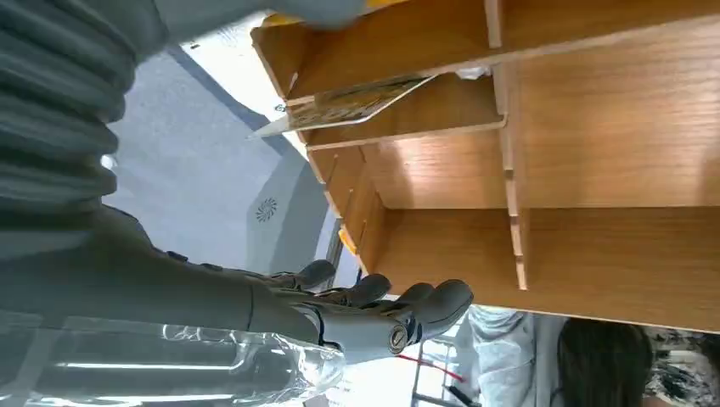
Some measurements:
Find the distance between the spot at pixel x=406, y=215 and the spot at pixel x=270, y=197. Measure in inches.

Around 43 in.

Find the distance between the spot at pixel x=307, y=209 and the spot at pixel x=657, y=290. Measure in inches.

Around 46 in.

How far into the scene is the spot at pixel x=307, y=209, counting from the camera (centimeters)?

Around 131 cm.

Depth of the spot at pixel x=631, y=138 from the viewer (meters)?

Around 0.18 m.

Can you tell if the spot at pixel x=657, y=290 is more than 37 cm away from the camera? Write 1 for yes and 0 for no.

0

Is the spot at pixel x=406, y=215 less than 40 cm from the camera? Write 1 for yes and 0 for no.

1

